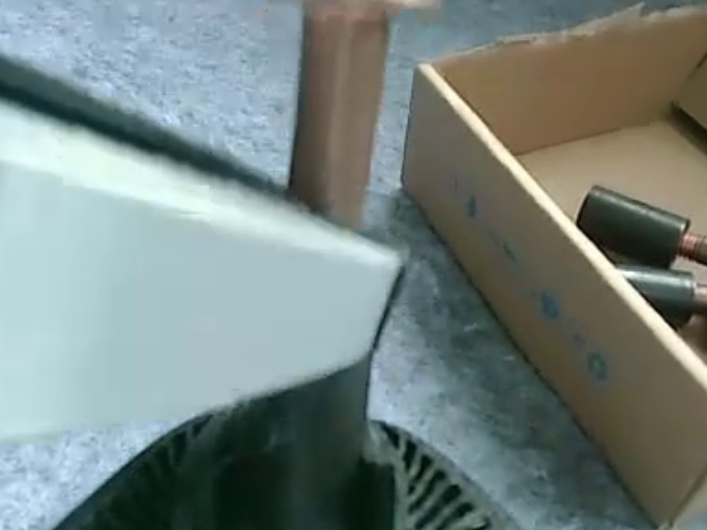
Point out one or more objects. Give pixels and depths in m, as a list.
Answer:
- sleeve (292, 521): 0.109 m

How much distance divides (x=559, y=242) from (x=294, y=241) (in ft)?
0.511

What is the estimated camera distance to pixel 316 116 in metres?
0.096

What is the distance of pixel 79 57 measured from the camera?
0.357m

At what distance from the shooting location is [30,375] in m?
0.060

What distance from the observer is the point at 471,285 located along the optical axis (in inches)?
10.92

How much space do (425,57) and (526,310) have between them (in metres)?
0.171

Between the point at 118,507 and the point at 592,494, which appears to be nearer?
the point at 118,507

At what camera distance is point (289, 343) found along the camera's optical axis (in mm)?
84

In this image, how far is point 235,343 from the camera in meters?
0.077

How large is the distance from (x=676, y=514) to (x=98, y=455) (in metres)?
0.151

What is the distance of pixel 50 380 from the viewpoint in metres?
0.062

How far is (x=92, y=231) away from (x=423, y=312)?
209 millimetres

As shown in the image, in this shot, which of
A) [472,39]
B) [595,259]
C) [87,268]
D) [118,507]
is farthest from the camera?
[472,39]

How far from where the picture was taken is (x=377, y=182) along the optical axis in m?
0.311

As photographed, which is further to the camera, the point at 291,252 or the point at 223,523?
the point at 223,523

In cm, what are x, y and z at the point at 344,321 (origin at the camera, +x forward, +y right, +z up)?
(9.2, -0.1, -0.6)

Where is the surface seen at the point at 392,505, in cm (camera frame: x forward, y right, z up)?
(10.8, 0.5, -3.2)
